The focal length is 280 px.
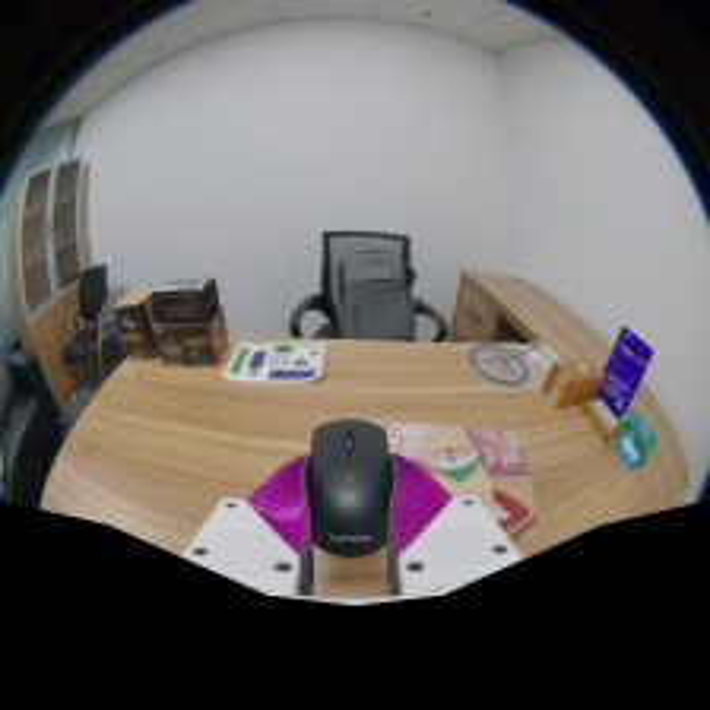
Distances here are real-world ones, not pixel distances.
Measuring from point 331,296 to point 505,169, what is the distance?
140.7 cm

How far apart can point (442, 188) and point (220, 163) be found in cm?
134.1

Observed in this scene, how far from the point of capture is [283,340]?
627 millimetres

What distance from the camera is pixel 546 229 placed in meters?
1.131

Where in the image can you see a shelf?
[45,239]

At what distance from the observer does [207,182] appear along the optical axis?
126.3cm

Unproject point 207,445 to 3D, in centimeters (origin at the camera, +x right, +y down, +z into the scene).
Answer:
(-22.4, 13.9, 36.1)

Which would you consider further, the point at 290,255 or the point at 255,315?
the point at 255,315

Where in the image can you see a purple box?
(629, 369)

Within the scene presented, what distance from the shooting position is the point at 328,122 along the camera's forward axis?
1.139 meters

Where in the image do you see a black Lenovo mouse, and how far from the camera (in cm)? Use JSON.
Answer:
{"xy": [350, 492], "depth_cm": 11.4}

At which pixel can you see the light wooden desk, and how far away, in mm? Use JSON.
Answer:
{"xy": [191, 445], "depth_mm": 355}

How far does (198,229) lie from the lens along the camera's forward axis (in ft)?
4.663

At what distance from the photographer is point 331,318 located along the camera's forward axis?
129.4 centimetres

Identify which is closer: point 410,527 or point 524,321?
point 410,527

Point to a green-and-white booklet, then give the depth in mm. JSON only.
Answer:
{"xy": [271, 362], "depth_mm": 553}

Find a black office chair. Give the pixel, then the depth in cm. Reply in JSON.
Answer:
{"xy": [334, 274], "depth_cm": 123.0}

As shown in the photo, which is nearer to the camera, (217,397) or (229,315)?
(217,397)

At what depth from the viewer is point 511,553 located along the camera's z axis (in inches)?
2.29

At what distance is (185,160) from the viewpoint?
3.757ft

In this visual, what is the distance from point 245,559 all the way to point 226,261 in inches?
70.95

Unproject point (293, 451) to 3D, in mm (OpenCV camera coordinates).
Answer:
(-89, 140, 372)

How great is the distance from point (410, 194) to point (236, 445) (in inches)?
61.19
